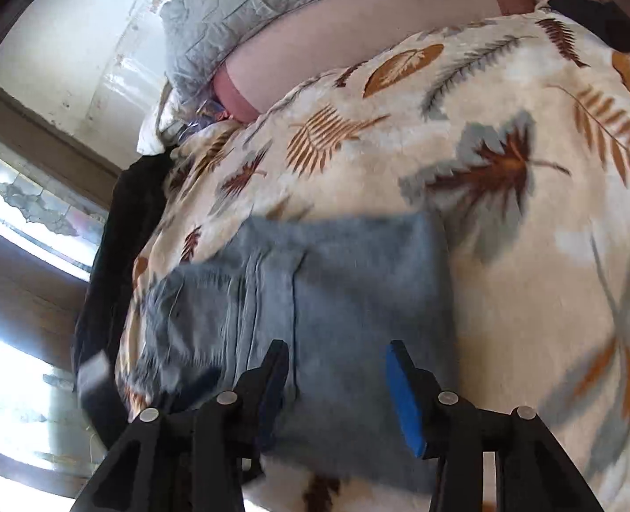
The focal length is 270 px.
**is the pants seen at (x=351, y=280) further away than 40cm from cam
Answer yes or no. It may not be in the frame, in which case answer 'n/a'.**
no

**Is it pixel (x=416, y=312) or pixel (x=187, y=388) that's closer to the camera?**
pixel (x=416, y=312)

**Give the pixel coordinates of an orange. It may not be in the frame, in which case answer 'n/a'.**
n/a

